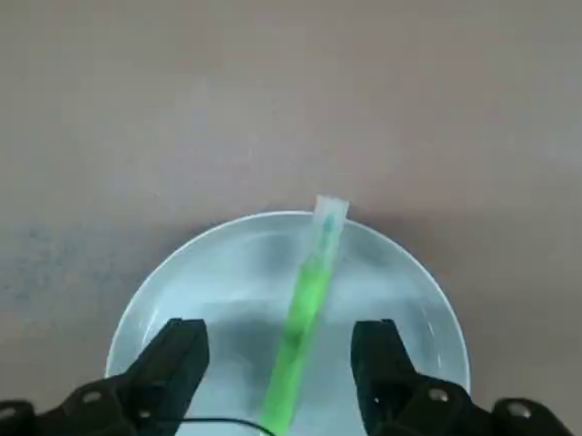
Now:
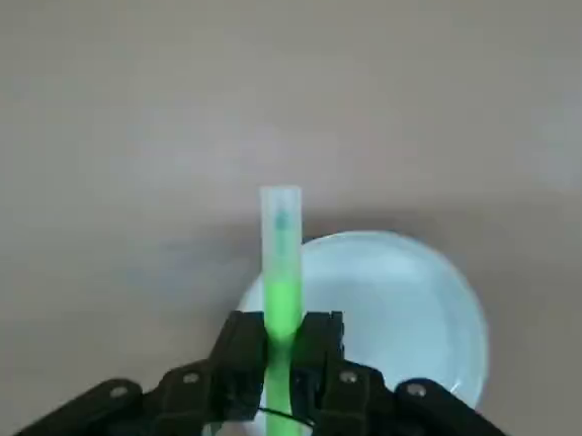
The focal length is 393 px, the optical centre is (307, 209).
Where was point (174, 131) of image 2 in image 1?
[42, 71]
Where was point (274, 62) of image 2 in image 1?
out of view
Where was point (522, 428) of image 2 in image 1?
out of view
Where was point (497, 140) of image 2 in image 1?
[484, 97]
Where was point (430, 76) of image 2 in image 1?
[396, 10]
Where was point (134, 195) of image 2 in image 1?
out of view
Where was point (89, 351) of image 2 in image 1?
out of view
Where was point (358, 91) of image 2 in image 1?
[298, 26]
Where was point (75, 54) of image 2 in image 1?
out of view
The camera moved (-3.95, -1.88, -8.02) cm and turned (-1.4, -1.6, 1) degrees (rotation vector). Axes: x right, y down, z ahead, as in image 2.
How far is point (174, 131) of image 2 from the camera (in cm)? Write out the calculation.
Match in image 1: (42, 71)
Lens distortion: small
Corrected for the turn = (42, 71) rotated by (1.4, 1.6, -1) degrees = (53, 67)
Shift in x = 53 − 174 = -121 px
Pixels from centre = 53 − 307 = -254 px
Depth = (focal length × move right − pixels from centre × move ahead) ÷ shift = (393 × (-3.95) − (-254) × (-8.02)) ÷ (-121) = (-1552.35 − 2037.08) ÷ (-121) = -3589.43 ÷ (-121) = 29.7 cm
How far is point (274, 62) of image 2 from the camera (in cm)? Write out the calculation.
Match in image 1: out of view, so can't triangulate
Depth ≈ 29.3 cm
